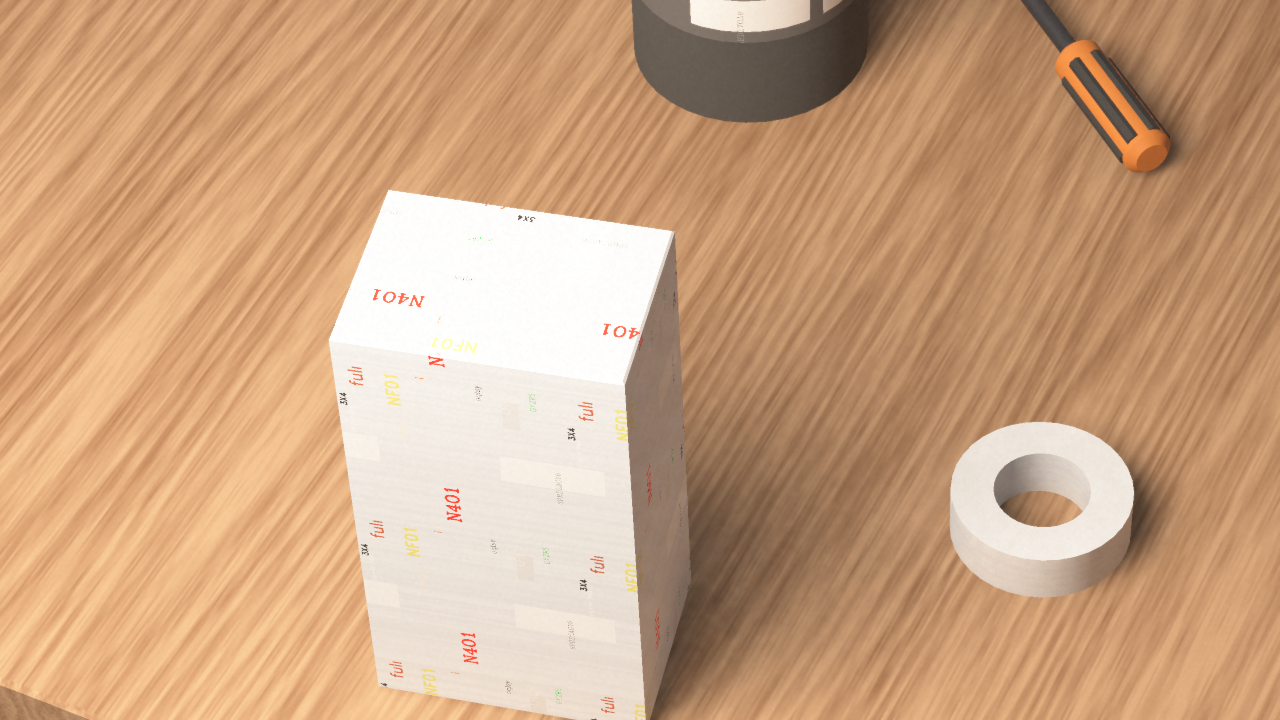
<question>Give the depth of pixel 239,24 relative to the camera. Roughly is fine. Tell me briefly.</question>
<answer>Close to 5 ft.</answer>
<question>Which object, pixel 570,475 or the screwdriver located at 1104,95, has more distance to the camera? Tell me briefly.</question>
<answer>The screwdriver located at 1104,95 is the farther one.</answer>
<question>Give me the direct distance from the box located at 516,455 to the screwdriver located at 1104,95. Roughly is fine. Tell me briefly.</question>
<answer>Just about 1 ft.</answer>
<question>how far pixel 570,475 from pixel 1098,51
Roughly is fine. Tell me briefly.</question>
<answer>approx 1 ft</answer>
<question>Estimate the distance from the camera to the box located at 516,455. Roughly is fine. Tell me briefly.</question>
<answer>I'd estimate 4 ft.</answer>
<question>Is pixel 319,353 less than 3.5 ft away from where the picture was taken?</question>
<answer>no</answer>
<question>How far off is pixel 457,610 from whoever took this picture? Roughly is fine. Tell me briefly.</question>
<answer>4 ft, roughly.</answer>
